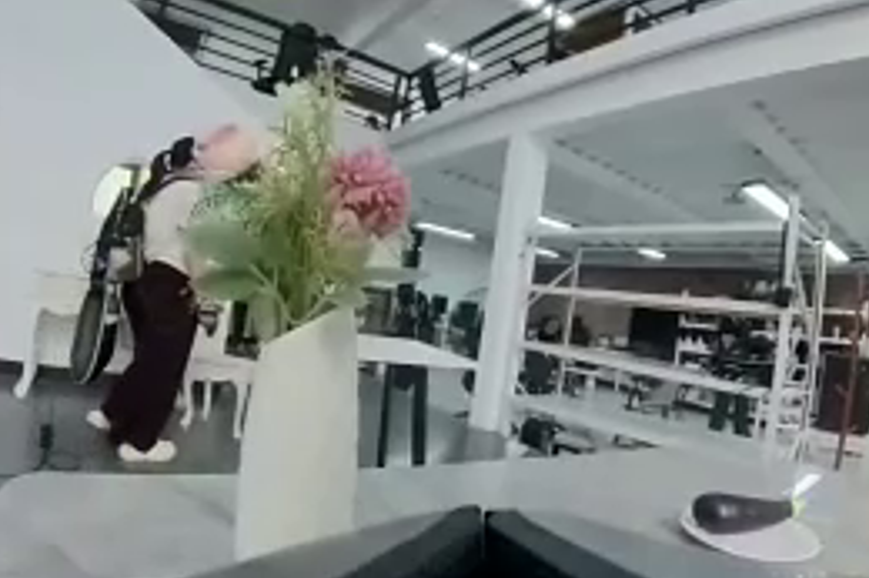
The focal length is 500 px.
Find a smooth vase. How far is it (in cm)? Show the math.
Location: (299, 439)
Edges: (244, 432), (354, 439)
Apparent size = sqrt((354 - 244)^2 + (439 - 432)^2) = 110 px
Actual size: about 6.4 cm
Depth = focal length * actual size / apparent size = 500 * 6.4 / 110 = 29.1 cm
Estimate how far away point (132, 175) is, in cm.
283.3
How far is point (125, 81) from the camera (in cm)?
284.2
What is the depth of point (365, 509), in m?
0.460
